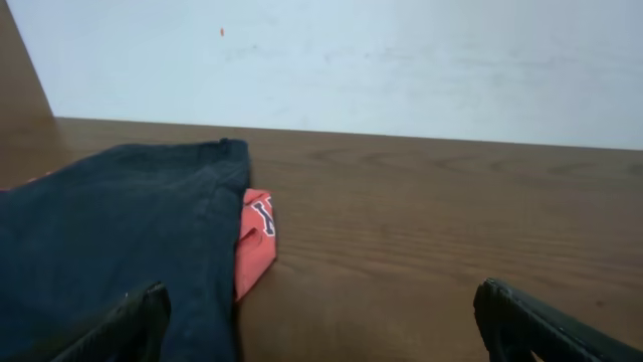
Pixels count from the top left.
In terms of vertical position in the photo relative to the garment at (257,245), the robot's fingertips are further down.
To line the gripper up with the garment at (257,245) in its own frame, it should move 2.5 inches to the left and 4.7 inches down.
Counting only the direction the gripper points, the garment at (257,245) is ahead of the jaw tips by 7.1 inches.
